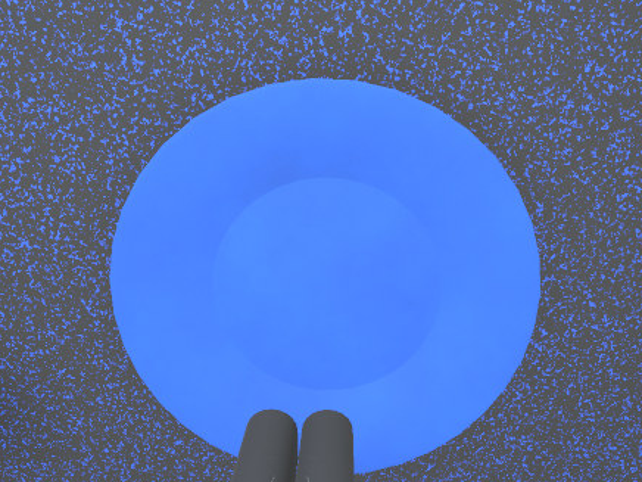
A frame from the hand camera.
Is the gap between the camera and the plate at (326, 269) smaller than 0.2 m? Format: JSON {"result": false}
0.38 m: is the surface at (501, 170) farther than that from the camera? Format: JSON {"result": false}
The surface at (146, 199) and the plate at (326, 269): distance? I need it in metres. Roughly is fine. Format: JSON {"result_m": 0.09}
